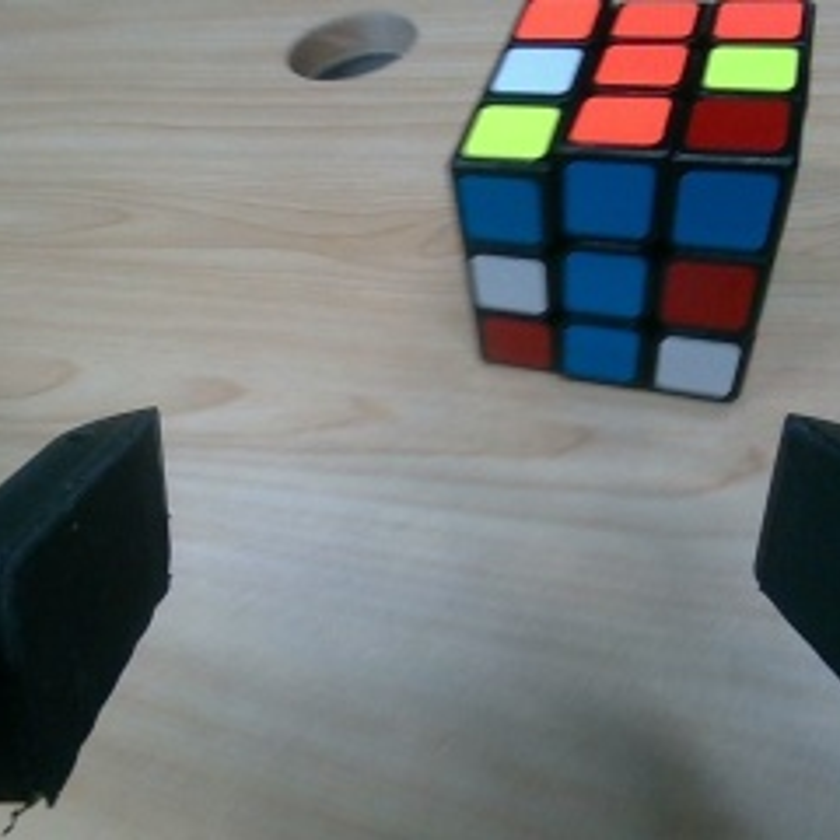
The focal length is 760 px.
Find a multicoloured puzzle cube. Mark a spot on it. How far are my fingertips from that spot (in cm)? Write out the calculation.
Where the fingertips would meet: at (447, 463), depth ≈ 11.2 cm
Multicoloured puzzle cube: at (628, 155), depth ≈ 12.2 cm
Forward = object depth - fingertip depth = 12.2 - 11.2 = 1.0 cm
Right of the fingertips ≈ 3.0 cm
Down from the fingertips ≈ -4.9 cm
Total distance = √(forward² + right² + down²) = √(1.0² + 3.0² + (-4.9)²) = 5.8 cm
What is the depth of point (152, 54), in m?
0.312
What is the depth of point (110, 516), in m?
0.079
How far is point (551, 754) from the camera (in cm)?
12.4
